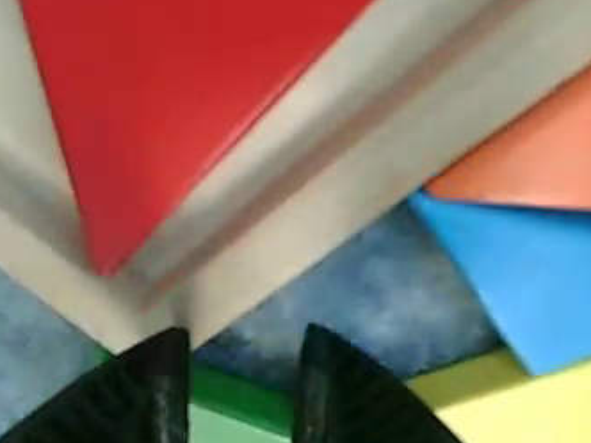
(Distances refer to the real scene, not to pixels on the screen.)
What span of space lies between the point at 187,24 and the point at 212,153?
0.02 meters

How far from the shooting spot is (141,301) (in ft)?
0.38

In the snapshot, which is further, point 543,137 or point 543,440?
point 543,440

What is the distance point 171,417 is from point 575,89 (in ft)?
0.21

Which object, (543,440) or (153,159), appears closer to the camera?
(153,159)

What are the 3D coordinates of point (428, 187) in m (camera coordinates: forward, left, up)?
(0.099, -0.016, 0.004)

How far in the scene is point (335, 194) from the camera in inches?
3.95

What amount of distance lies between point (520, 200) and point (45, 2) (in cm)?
6.0

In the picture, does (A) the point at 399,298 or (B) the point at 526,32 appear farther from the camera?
(A) the point at 399,298

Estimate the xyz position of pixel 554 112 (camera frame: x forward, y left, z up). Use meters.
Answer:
(0.090, -0.028, 0.012)

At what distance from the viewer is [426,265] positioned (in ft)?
0.38

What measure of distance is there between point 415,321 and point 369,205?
29mm

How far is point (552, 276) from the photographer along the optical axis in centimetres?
10.4

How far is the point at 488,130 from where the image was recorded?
93 mm

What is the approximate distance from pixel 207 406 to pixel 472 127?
62 mm

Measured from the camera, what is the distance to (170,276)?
0.377 ft

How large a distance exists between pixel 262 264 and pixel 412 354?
0.03 metres

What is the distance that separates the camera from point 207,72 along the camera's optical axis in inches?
3.60

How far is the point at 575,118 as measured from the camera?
9.1 centimetres

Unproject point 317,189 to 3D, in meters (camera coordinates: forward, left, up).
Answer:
(0.100, -0.003, 0.004)

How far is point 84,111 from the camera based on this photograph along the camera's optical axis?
0.10m
